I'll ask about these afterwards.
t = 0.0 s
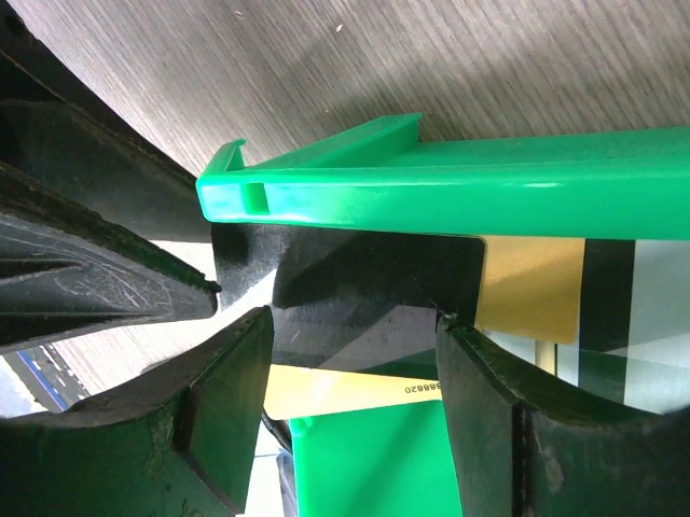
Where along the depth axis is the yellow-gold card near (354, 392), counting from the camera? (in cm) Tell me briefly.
Maybe 16.4 cm.

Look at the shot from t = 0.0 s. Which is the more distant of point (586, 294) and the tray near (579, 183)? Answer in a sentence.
Point (586, 294) is deeper.

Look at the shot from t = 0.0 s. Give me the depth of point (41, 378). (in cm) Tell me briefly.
Looks like 43.5 cm.

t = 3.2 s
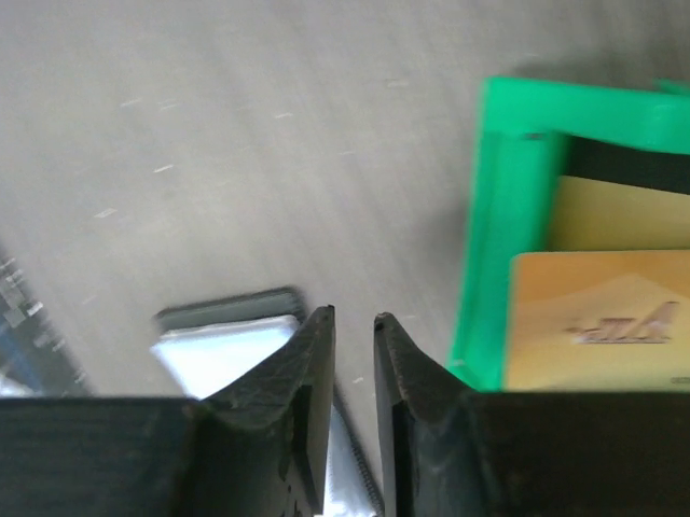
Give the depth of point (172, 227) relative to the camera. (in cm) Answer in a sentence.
The depth is 25.5 cm.

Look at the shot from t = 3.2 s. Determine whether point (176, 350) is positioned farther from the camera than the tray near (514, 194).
yes

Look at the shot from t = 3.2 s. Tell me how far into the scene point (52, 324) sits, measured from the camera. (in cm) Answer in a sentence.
The camera is 33.9 cm from point (52, 324).

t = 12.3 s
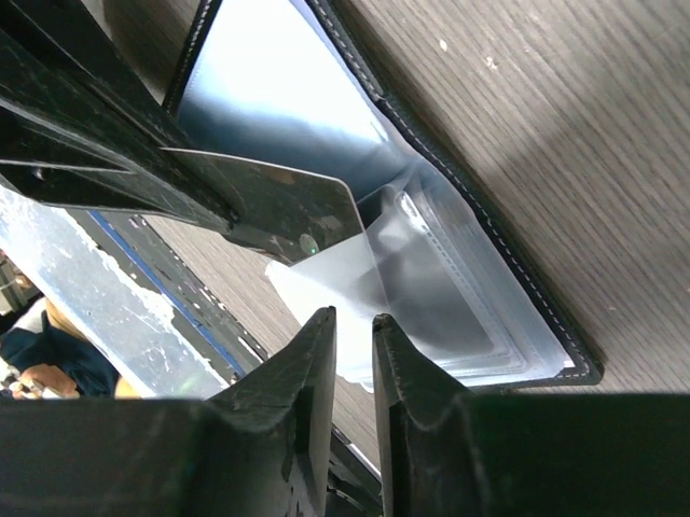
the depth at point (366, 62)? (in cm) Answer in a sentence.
Its depth is about 11.5 cm.

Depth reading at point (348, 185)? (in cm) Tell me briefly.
Close to 13.7 cm.

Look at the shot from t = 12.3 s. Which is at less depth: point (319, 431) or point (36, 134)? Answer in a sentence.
Point (319, 431) is nearer the lens.

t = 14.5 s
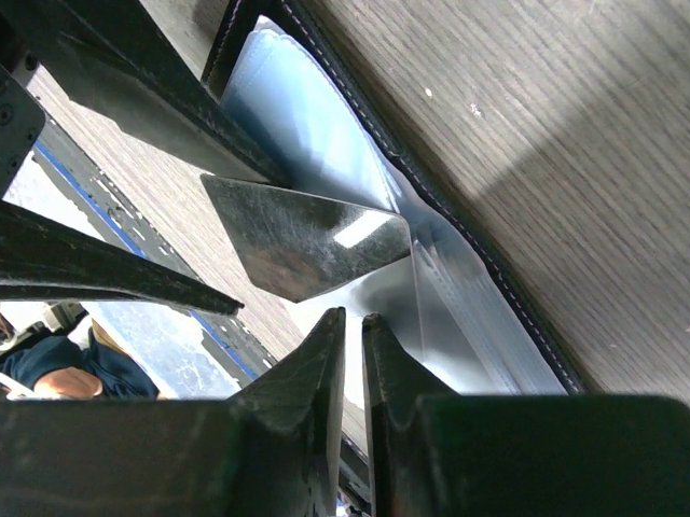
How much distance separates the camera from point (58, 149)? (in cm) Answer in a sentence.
I'd estimate 33.6 cm.

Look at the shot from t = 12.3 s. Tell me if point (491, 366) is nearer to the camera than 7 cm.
no

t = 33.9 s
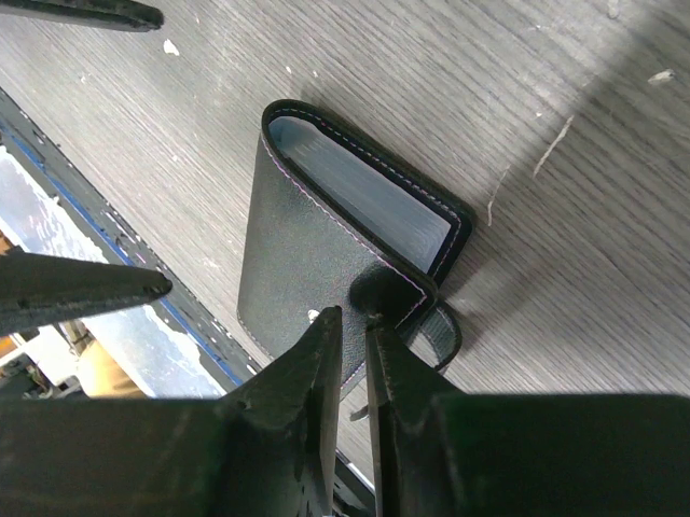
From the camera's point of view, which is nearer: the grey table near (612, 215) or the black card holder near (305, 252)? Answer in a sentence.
The grey table sits closer.

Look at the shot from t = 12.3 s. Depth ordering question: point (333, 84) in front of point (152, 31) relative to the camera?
yes

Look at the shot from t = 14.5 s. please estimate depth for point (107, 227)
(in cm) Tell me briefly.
36.2 cm or so.

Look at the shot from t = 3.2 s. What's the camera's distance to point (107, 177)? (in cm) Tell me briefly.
Close to 25.9 cm.

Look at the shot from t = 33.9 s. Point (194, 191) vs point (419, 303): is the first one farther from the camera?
yes

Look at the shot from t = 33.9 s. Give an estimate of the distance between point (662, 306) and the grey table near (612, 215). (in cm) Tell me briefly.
Close to 2.6 cm.

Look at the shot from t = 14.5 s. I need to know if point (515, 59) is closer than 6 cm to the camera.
no

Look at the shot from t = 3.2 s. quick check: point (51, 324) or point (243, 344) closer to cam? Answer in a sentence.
It's point (243, 344).

